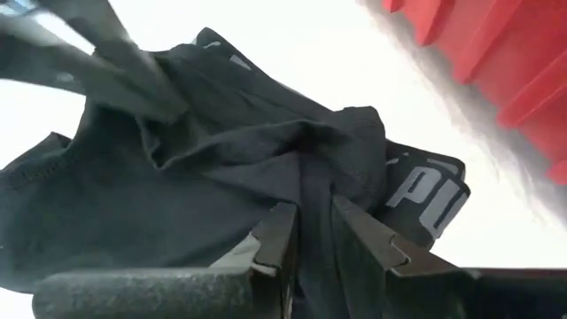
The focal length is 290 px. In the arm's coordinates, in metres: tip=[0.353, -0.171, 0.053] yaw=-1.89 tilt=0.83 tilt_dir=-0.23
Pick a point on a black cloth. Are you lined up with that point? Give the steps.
Black cloth: at (315, 199)
Spot straight below the gripper: (313, 213)
Offset right in the picture ~ 0.001 m
Offset up in the picture ~ 0.006 m
Picture right, in the arm's axes = (cos(yaw), sin(yaw)) = (cos(-1.89), sin(-1.89)) = (-0.314, -0.949)
Picture up, in the arm's axes = (-sin(yaw), cos(yaw)) = (0.949, -0.314)
Move = offset right * picture right + offset up * picture up = 0.001 * (-0.314, -0.949) + 0.006 * (0.949, -0.314) = (0.005, -0.003) m
New position = tip + move = (0.353, -0.171) + (0.005, -0.003) = (0.358, -0.174) m
Distance to move = sqrt(0.005**2 + (-0.003)**2) = 0.006 m
Lined up (within 0.02 m)? 0.006 < 0.02, so yes
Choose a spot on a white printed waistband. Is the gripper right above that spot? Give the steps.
White printed waistband: at (425, 199)
Spot straight below the gripper: (313, 213)
Offset right in the picture ~ 0.046 m
Offset up in the picture ~ 0.006 m
Picture right, in the arm's axes = (cos(yaw), sin(yaw)) = (cos(-1.89), sin(-1.89)) = (-0.314, -0.949)
Picture up, in the arm's axes = (-sin(yaw), cos(yaw)) = (0.949, -0.314)
Move = offset right * picture right + offset up * picture up = 0.046 * (-0.314, -0.949) + 0.006 * (0.949, -0.314) = (-0.009, -0.046) m
New position = tip + move = (0.353, -0.171) + (-0.009, -0.046) = (0.344, -0.217) m
Distance to move = sqrt((-0.009)**2 + (-0.046)**2) = 0.047 m
Lined up (within 0.02 m)? 0.047 >= 0.02, so no
